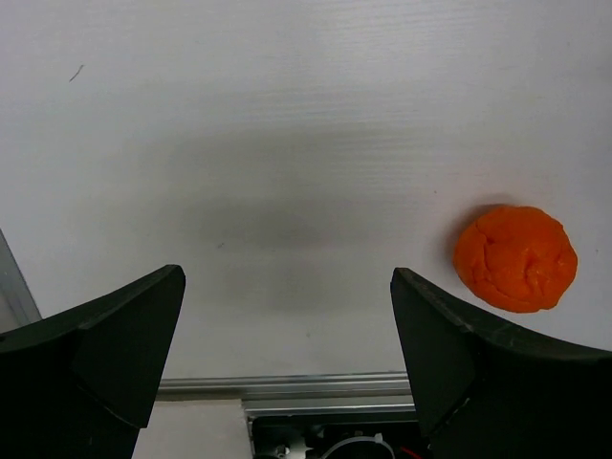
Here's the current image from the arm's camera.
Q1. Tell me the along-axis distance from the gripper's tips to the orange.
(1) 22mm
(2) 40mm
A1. (2)

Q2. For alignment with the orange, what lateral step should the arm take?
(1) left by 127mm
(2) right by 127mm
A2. (2)

